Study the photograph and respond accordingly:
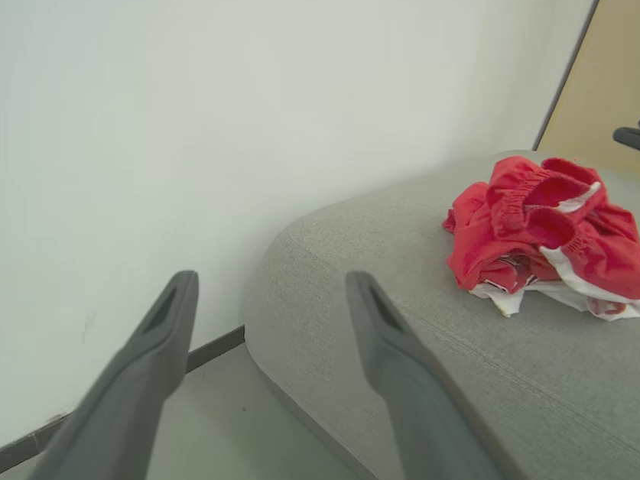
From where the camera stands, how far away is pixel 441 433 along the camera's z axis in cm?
6.9

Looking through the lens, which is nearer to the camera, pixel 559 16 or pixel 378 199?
pixel 378 199

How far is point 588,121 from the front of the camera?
1.31 m

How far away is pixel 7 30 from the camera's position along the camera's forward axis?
263 mm

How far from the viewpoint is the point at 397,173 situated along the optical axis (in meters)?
0.88

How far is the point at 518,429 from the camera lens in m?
0.33

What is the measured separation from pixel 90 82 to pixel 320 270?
1.030 ft

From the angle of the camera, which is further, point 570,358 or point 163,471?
point 163,471

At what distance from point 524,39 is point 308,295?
1.03m

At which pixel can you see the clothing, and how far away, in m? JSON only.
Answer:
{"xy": [544, 232], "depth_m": 0.335}

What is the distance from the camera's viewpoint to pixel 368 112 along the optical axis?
679 millimetres

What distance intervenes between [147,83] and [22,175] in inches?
6.03

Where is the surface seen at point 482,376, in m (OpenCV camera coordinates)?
(0.145, 0.123, 0.352)

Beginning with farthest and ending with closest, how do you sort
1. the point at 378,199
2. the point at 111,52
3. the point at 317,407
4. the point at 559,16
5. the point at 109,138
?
the point at 559,16
the point at 378,199
the point at 317,407
the point at 109,138
the point at 111,52

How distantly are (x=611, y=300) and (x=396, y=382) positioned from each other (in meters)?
0.35

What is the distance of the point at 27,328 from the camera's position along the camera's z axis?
0.39 m

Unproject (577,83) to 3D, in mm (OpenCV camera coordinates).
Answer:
(895, -545, 1339)

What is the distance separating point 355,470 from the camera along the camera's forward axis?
1.837 feet
